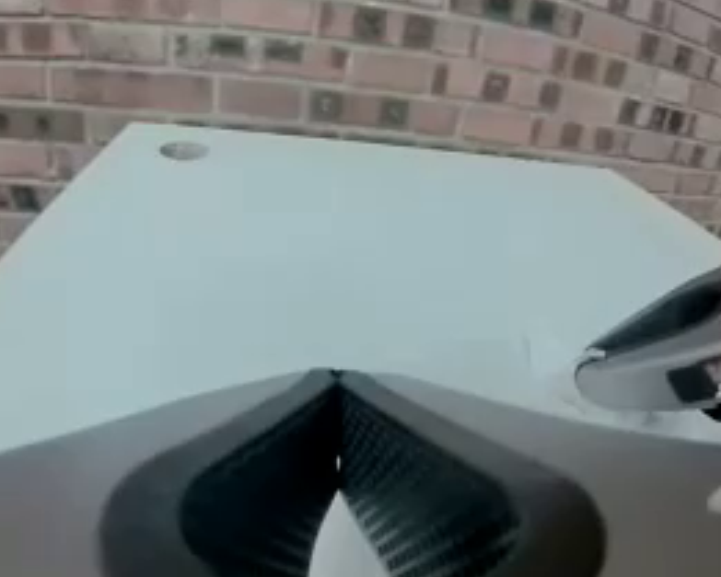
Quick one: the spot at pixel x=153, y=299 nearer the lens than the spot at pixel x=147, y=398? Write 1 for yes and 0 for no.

0

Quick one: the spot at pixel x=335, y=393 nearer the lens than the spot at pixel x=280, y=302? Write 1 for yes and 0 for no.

1

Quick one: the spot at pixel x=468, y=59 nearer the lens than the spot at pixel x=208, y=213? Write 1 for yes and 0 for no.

0

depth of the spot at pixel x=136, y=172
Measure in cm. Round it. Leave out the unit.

37

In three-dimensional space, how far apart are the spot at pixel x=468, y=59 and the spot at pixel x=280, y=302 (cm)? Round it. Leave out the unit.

46

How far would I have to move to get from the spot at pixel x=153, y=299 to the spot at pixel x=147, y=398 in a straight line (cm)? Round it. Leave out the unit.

8

